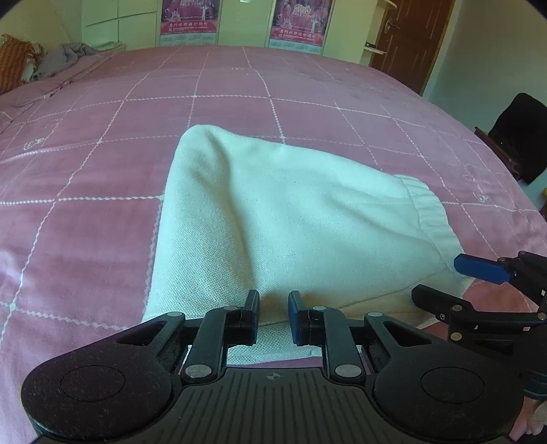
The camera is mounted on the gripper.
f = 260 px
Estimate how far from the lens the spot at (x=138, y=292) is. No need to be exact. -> roughly 7 in
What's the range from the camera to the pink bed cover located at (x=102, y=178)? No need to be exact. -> roughly 10 in
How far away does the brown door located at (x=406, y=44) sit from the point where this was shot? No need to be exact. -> roughly 69 in
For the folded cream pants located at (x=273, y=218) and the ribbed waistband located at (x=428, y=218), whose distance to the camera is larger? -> the ribbed waistband
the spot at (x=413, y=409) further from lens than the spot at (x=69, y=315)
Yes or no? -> no
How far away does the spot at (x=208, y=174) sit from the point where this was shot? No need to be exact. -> roughly 9 in
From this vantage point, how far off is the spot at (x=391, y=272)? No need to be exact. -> roughly 8 in
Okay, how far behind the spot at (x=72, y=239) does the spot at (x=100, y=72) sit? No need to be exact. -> roughly 16 in
